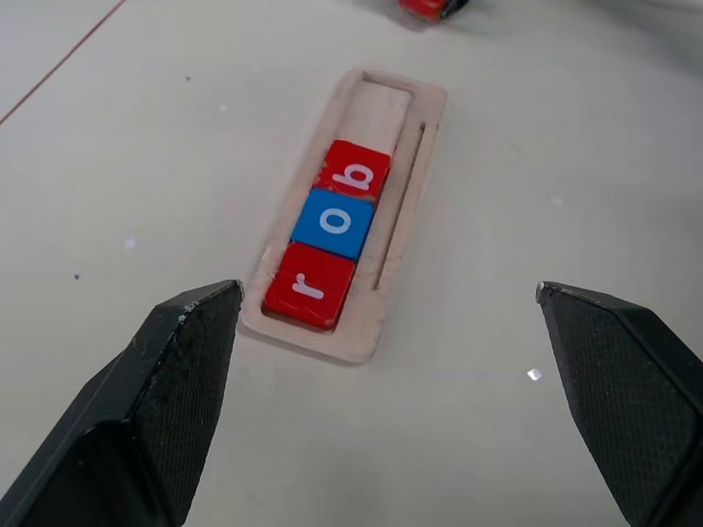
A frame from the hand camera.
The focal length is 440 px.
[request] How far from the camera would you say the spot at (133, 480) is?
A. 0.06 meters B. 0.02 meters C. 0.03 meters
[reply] A.
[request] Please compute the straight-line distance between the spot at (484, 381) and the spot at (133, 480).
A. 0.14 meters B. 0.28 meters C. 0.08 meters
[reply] A.
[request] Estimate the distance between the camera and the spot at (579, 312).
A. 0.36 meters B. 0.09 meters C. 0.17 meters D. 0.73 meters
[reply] B.
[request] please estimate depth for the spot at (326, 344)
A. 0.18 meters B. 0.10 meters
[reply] A.
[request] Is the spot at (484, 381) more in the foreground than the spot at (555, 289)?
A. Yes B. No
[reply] B.
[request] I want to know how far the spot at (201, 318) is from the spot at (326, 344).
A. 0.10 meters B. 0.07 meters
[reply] A.
